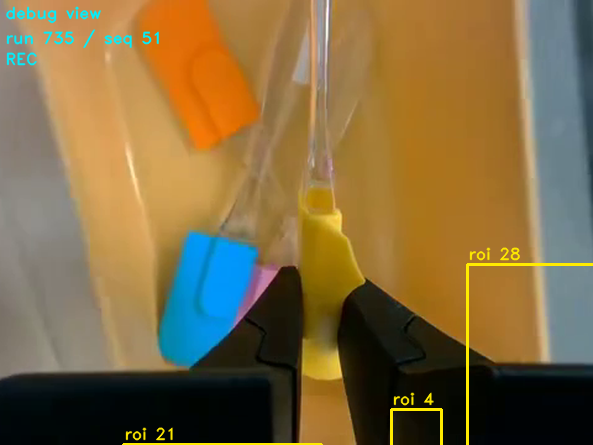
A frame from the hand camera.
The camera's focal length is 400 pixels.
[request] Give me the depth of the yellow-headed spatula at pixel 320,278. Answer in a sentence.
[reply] It's about 90 mm away.
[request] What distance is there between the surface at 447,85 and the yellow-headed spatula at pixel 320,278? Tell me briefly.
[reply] About 99 mm apart.
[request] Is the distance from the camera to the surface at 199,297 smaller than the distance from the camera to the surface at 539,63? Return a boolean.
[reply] True
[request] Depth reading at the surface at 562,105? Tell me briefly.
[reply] 230 mm.
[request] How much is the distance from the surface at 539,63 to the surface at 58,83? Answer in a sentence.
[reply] It comes to 240 mm.
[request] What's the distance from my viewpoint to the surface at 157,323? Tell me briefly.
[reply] Looks like 182 mm.
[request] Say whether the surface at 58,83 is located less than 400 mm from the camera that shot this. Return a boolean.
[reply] True
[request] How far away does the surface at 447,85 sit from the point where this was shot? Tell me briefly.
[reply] 149 mm.
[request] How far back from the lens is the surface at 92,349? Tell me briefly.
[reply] Close to 178 mm.
